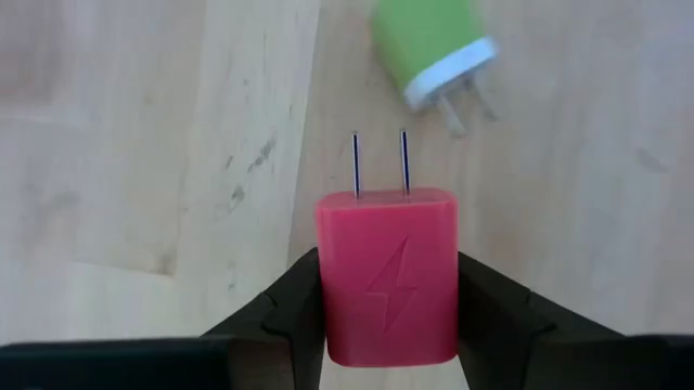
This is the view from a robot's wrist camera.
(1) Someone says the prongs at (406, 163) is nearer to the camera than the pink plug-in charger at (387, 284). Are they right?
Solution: No
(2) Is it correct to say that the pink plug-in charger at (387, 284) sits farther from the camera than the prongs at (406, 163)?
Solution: No
